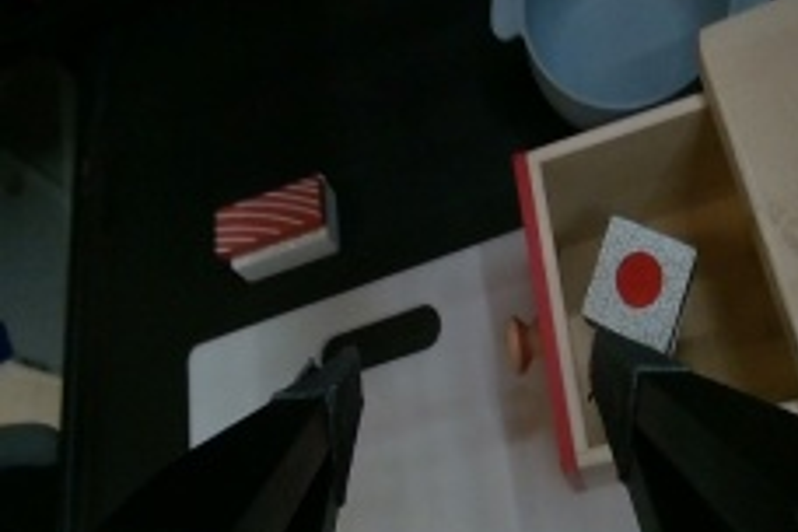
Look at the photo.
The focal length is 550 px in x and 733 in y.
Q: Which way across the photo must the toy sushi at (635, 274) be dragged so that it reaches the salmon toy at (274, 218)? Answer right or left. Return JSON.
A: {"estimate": "left"}
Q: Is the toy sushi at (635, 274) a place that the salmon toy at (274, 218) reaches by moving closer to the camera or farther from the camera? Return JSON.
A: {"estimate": "closer"}
